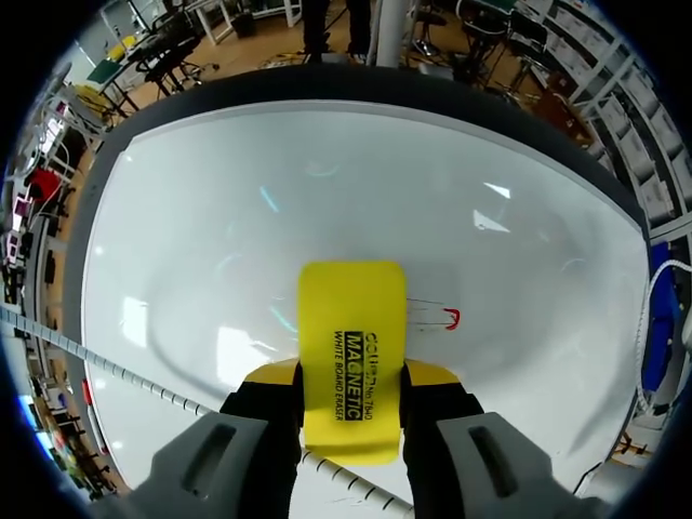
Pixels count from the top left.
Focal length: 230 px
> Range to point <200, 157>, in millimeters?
147 mm
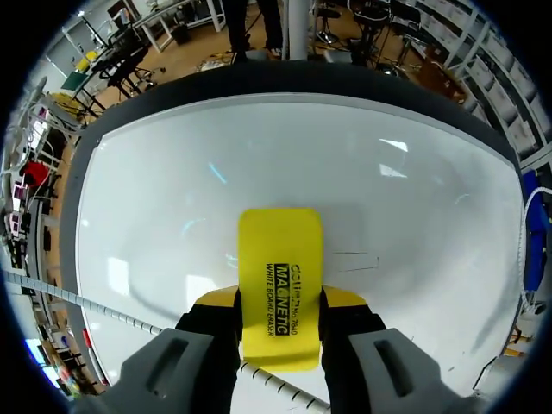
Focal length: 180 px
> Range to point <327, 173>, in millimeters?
137 mm
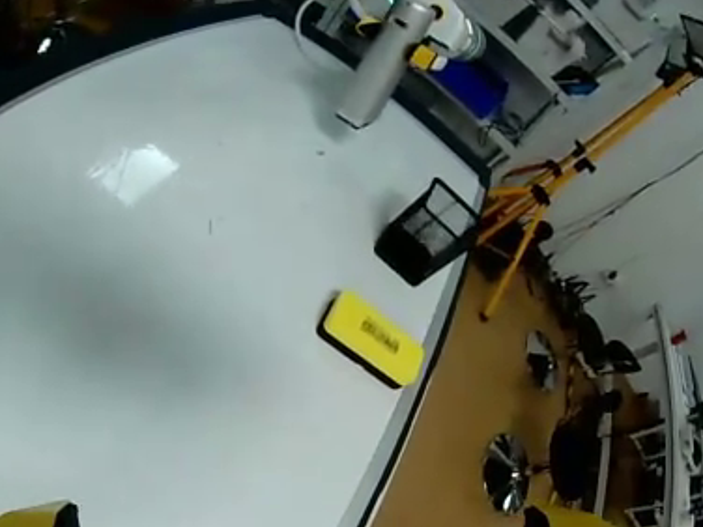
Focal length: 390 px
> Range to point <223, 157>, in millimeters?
430 mm
